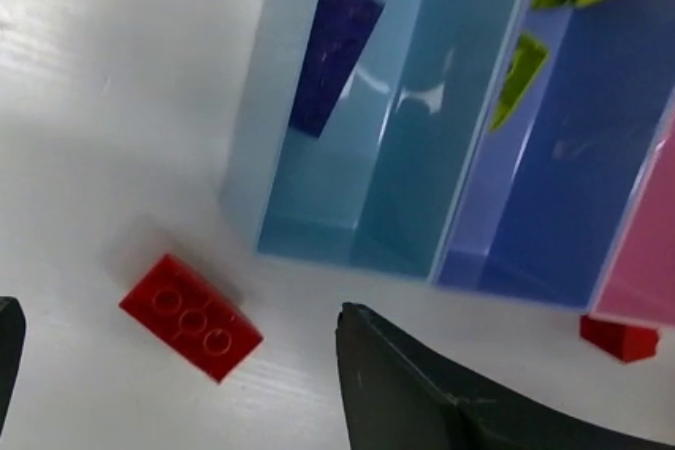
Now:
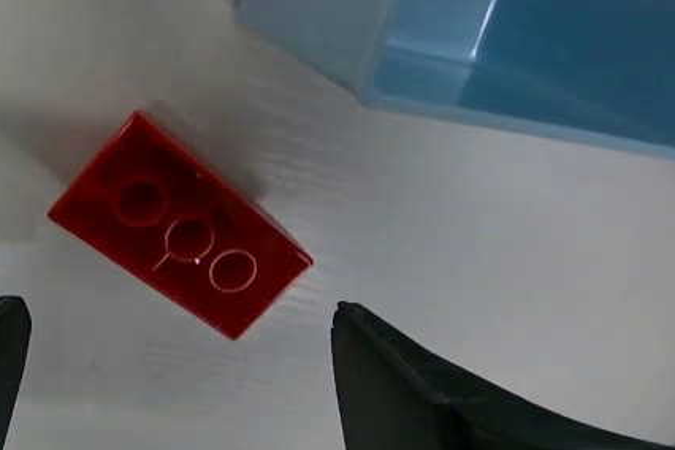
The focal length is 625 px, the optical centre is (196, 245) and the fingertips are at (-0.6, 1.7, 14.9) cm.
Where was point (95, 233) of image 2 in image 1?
[142, 316]
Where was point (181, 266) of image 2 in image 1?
[188, 338]
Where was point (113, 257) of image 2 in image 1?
[151, 330]
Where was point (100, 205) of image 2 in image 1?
[145, 301]
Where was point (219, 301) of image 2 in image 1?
[209, 359]
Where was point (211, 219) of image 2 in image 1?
[205, 312]
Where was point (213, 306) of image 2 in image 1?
[206, 362]
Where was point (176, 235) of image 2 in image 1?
[185, 320]
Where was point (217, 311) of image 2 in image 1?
[208, 365]
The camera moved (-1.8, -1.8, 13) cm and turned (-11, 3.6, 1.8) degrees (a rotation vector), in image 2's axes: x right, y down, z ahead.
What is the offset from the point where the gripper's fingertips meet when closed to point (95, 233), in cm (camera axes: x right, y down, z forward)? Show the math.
In image 1: (142, 316)
Lens distortion: small
Corrected for the turn = (142, 316) rotated by (11, -3.6, -1.8) degrees = (103, 198)
Parallax in y = 198 - 233 = -35 px
Pixels from centre = 198 - 245 = -47 px
Depth = (focal length · move down - pixels from centre · move ahead) / parallax = (625 · (-1.8) - (-47) · 13) / (-35) = (-1125 - (-611)) / (-35) = -514 / (-35) = 14.7 cm
Right of the camera = (x - centre x) · depth / focal length = (95 - 196) · 14.7 / 625 = -2.4 cm
Down from the camera = (y - centre y) · depth / focal length = (233 - 245) · 14.7 / 625 = -0.3 cm
Offset = (right, down, depth) - fingertips = (-2.4, -0.3, 14.7) - (-0.6, 1.7, 14.9) = (-1.8, -2.0, -0.2) cm
Between the fingers? maybe
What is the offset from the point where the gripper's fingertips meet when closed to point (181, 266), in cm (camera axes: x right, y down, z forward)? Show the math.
In image 1: (188, 338)
Lens distortion: small
Corrected for the turn = (188, 338) rotated by (11, -3.6, -1.8) degrees = (150, 218)
Parallax in y = 218 - 266 = -48 px
Pixels from centre = 218 - 245 = -27 px
Depth = (focal length · move down - pixels from centre · move ahead) / parallax = (625 · (-1.8) - (-27) · 13) / (-48) = (-1125 - (-351)) / (-48) = -774 / (-48) = 16.1 cm
Right of the camera = (x - centre x) · depth / focal length = (181 - 196) · 16.1 / 625 = -0.4 cm
Down from the camera = (y - centre y) · depth / focal length = (266 - 245) · 16.1 / 625 = 0.5 cm
Offset = (right, down, depth) - fingertips = (-0.4, 0.5, 16.1) - (-0.6, 1.7, 14.9) = (0.2, -1.2, 1.2) cm
Between the fingers? no
